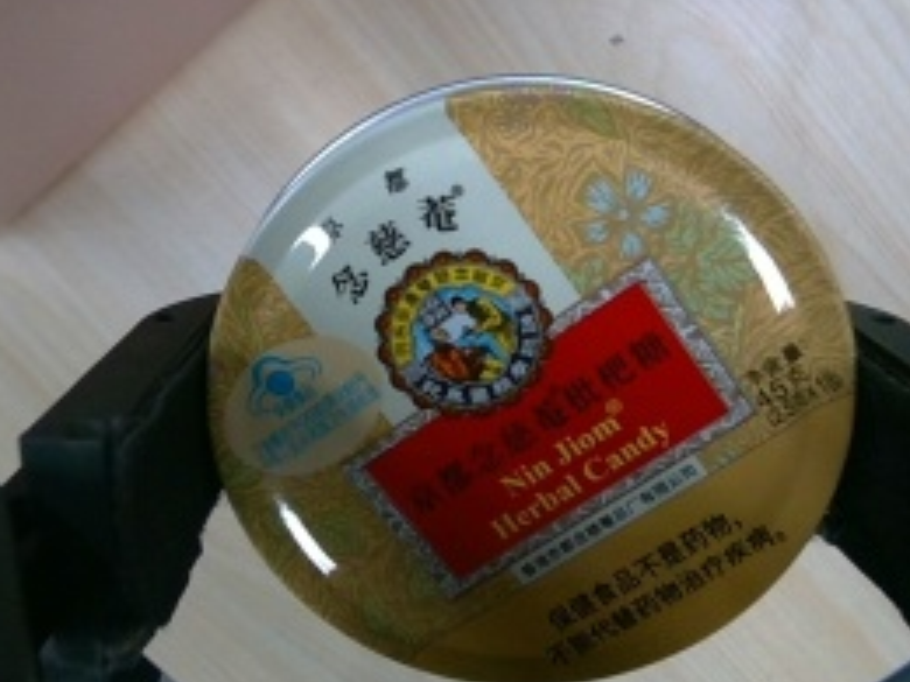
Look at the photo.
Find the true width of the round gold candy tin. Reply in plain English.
The round gold candy tin is roughly 6.0 centimetres across.
